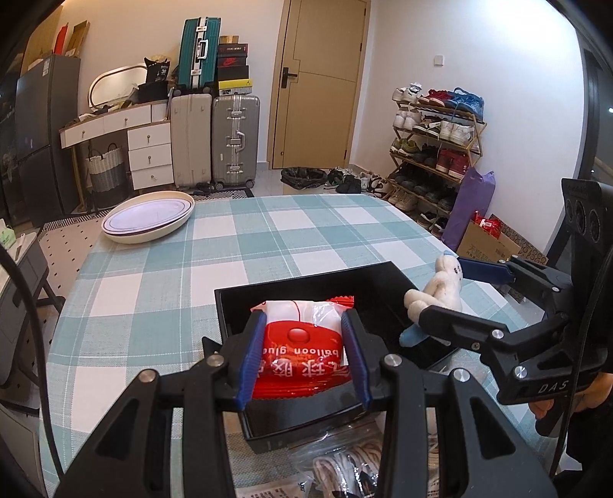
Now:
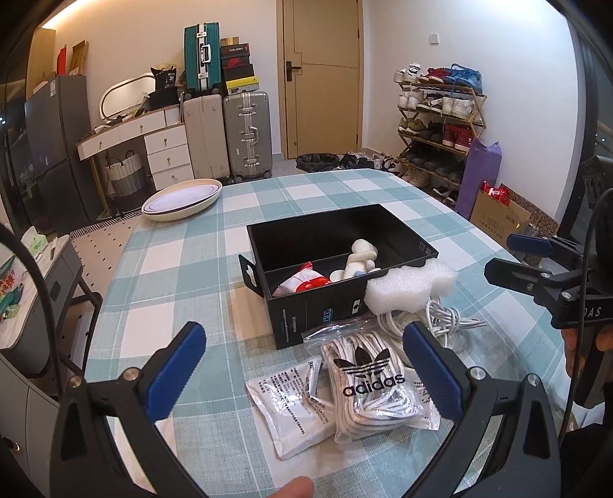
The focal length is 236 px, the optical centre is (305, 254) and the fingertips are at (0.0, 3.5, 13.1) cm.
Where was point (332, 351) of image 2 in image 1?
[329, 477]
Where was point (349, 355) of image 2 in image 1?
[351, 485]
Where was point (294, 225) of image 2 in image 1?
[274, 292]
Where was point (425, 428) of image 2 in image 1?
out of view
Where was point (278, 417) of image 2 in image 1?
out of view
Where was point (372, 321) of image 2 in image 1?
[372, 427]
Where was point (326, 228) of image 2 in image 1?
[315, 292]
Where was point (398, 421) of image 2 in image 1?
out of view
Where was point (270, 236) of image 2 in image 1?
[243, 307]
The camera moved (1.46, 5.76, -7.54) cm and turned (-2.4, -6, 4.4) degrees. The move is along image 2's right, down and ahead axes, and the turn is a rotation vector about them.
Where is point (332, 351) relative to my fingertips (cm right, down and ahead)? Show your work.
Same point in image 1: (329, 477)
Lens distortion: too large to triangulate
Depth: about 17.1 cm
Right of the camera: about 2.1 cm
Down from the camera: about 7.5 cm
Offset = (right, down, depth) - fingertips = (2.1, 7.5, 17.1) - (0.0, 3.5, 13.1) = (2.1, 4.0, 4.0) cm
Between the fingers? no
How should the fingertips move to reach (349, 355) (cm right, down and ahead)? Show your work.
Same point in image 1: (351, 485)
Lens distortion: too large to triangulate
Depth: about 16.5 cm
Right of the camera: about 3.4 cm
Down from the camera: about 7.7 cm
Offset = (right, down, depth) - fingertips = (3.4, 7.7, 16.5) - (0.0, 3.5, 13.1) = (3.4, 4.2, 3.4) cm
Between the fingers? no
